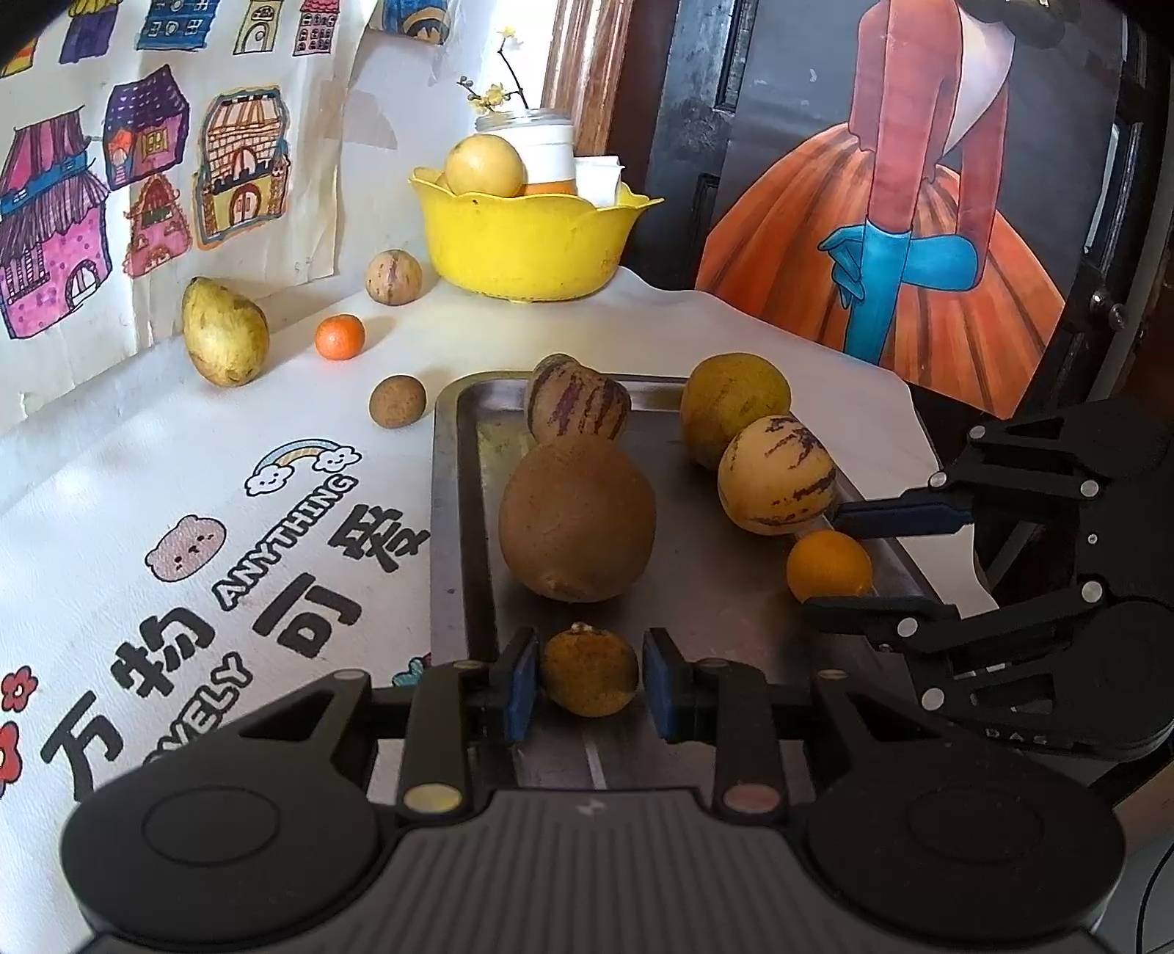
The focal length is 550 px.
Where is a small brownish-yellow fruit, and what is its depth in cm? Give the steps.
Location: (590, 677)
Edge pixels: (575, 715), (602, 629)
Apparent size = sqrt((602 - 575)^2 + (715 - 629)^2) = 90 px
True size: about 2.5 cm
Depth = focal length * true size / apparent size = 550 * 2.5 / 90 = 15.3 cm
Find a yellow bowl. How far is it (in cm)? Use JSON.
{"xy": [527, 238], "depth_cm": 35.9}
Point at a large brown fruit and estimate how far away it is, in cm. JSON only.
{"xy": [577, 522], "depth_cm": 16.9}
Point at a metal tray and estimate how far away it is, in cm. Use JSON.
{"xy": [455, 514], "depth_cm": 19.9}
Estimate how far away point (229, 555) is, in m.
0.18
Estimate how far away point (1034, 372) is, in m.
0.65
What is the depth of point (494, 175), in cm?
32.0
